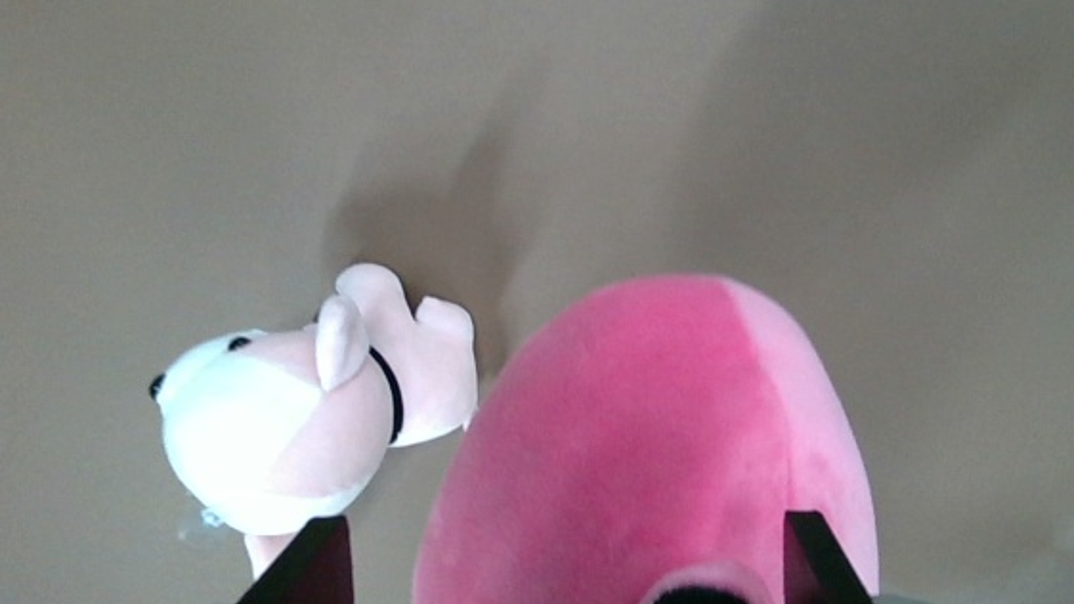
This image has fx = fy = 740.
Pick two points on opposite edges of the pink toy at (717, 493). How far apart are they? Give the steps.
True span ≈ 13.0 cm
Edges: (440, 493), (868, 493)
Span in the image = 868 - 440 = 428 px
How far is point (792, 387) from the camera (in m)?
0.218
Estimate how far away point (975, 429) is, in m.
0.535
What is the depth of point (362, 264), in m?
0.477
